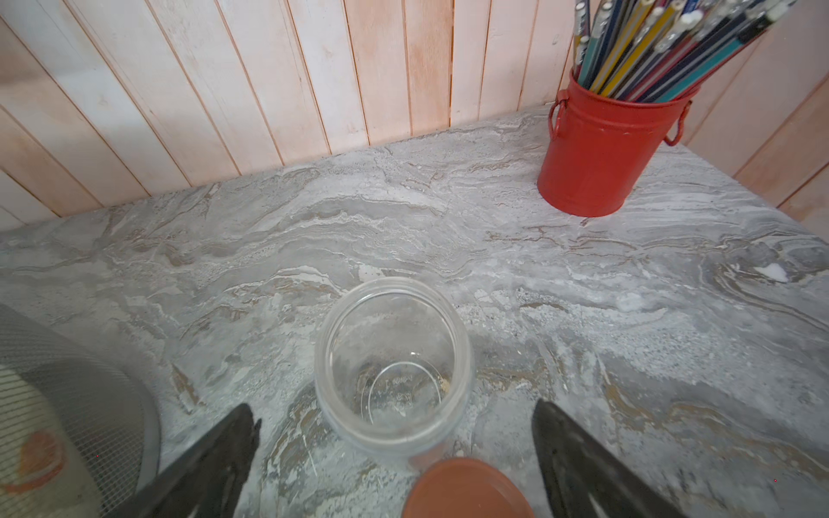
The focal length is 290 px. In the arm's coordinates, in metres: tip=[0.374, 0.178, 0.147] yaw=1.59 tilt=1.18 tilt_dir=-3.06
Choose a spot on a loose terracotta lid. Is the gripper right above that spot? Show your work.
Loose terracotta lid: pixel (467, 491)
Spot straight below the gripper: (413, 447)
Gap right in the image ≈ 0.025 m
Gap up in the image ≈ -0.009 m
Image right, in the arm's axes = (cos(yaw), sin(yaw)) = (cos(1.59), sin(1.59)) = (-0.019, 1.000)
Image up, in the arm's axes = (-sin(yaw), cos(yaw)) = (-1.000, -0.019)
Move = gap right × image right + gap up × image up = 0.025 × (-0.019, 1.000) + (-0.009) × (-1.000, -0.019) = (0.009, 0.025) m
Target = tip + move = (0.374, 0.178) + (0.009, 0.025) = (0.383, 0.203) m
Distance to move = √(0.009² + 0.025²) = 0.027 m
Lined up (within 0.02 m)? 0.027 ≥ 0.02, so no
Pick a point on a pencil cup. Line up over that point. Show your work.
Pencil cup: pixel (591, 151)
Spot straight below the gripper: (413, 447)
Gap right in the image ≈ 0.169 m
Gap up in the image ≈ 0.222 m
Image right, in the arm's axes = (cos(yaw), sin(yaw)) = (cos(1.59), sin(1.59)) = (-0.019, 1.000)
Image up, in the arm's axes = (-sin(yaw), cos(yaw)) = (-1.000, -0.019)
Move = gap right × image right + gap up × image up = 0.169 × (-0.019, 1.000) + 0.222 × (-1.000, -0.019) = (-0.225, 0.165) m
Target = tip + move = (0.374, 0.178) + (-0.225, 0.165) = (0.149, 0.343) m
Distance to move = √((-0.225)² + 0.165²) = 0.279 m
Lined up already (within 0.02 m)? 0.279 ≥ 0.02, so no
